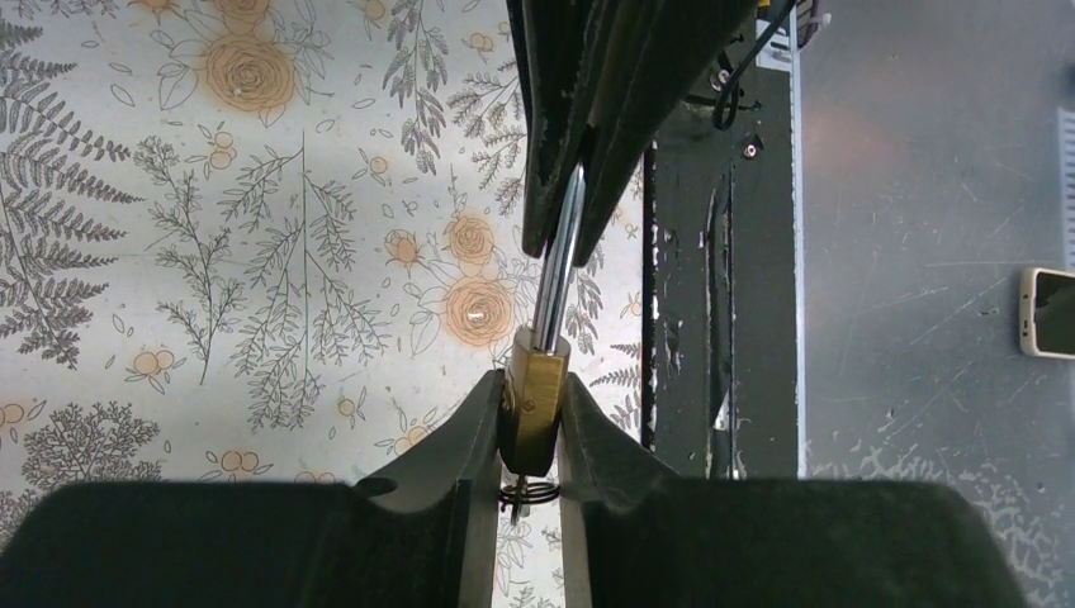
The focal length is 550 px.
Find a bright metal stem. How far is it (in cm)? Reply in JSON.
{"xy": [558, 272], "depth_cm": 11.7}
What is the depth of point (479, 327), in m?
0.314
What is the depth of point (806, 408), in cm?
39.3
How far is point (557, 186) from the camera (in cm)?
10.9
